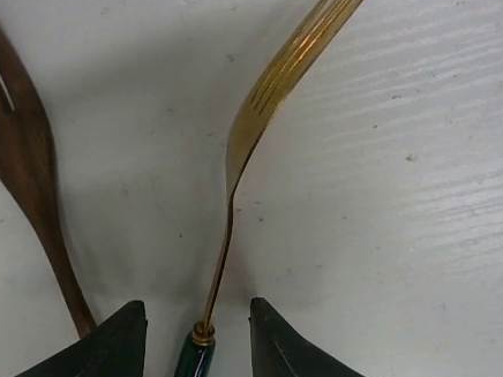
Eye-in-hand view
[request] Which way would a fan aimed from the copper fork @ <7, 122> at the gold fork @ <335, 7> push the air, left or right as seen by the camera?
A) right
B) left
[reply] A) right
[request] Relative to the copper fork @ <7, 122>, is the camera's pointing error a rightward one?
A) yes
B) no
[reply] A) yes
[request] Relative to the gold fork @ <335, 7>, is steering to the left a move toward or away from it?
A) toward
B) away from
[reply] B) away from
